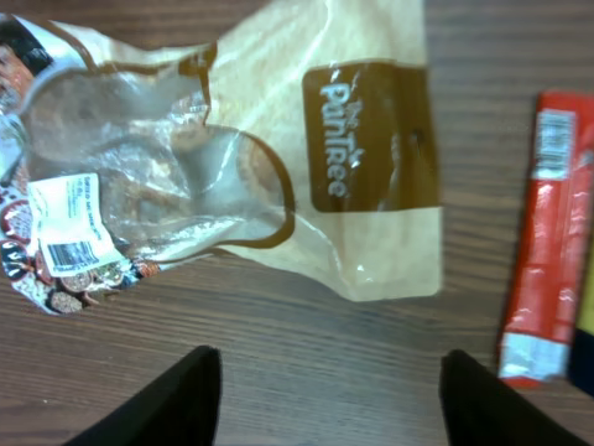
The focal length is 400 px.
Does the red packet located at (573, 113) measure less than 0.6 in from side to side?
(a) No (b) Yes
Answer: (a) No
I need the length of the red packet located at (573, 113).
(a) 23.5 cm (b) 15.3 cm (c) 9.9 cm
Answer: (b) 15.3 cm
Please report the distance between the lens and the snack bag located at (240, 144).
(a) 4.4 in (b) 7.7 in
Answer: (b) 7.7 in
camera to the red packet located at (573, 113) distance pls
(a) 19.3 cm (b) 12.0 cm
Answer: (a) 19.3 cm
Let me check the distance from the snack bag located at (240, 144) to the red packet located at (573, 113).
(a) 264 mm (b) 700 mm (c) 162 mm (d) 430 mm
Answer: (c) 162 mm
